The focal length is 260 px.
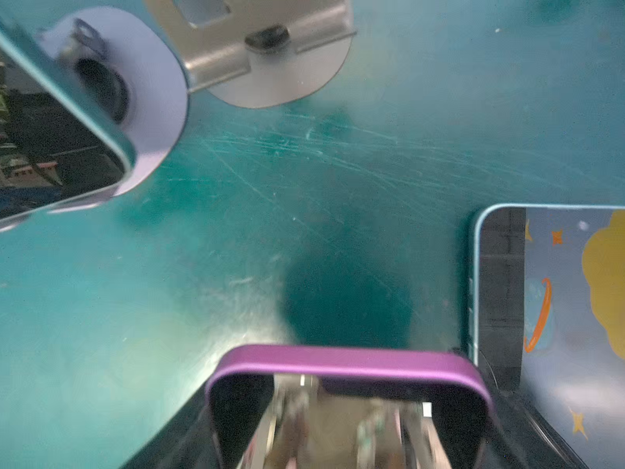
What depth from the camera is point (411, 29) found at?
11.4 cm

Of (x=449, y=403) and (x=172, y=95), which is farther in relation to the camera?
(x=172, y=95)

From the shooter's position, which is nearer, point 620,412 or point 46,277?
point 620,412

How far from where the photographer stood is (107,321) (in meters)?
0.137

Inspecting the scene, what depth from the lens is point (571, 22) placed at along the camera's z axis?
0.342 feet

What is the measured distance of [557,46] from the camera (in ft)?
0.347

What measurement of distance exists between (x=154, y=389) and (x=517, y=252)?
173mm

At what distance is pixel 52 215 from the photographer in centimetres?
13.9

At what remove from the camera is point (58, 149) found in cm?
8.5

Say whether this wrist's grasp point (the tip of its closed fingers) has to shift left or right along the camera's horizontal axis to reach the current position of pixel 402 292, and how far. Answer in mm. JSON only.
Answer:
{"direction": "right", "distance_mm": 33}

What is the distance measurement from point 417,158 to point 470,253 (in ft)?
0.152

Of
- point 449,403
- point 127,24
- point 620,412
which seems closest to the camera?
point 449,403

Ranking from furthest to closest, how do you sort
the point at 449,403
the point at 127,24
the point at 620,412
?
the point at 127,24
the point at 620,412
the point at 449,403

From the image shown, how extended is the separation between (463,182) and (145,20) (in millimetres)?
169

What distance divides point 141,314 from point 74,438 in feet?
0.201

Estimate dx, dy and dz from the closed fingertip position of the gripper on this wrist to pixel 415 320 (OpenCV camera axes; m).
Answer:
(0.039, -0.008, 0.020)

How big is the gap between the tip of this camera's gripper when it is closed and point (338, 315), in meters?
0.027

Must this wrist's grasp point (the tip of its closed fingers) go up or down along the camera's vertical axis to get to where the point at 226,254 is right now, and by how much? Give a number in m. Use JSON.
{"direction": "up", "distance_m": 0.036}

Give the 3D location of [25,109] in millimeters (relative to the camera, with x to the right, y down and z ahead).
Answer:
(-75, -31, 75)

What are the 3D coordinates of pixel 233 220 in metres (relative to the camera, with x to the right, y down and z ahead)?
(-0.036, -0.007, 0.128)

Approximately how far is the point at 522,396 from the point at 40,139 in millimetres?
191

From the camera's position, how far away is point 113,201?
135 mm

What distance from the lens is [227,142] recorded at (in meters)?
0.127

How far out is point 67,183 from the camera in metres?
0.095

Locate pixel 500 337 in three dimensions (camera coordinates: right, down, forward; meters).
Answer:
(0.080, 0.041, 0.107)

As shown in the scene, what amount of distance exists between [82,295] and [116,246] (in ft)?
0.088
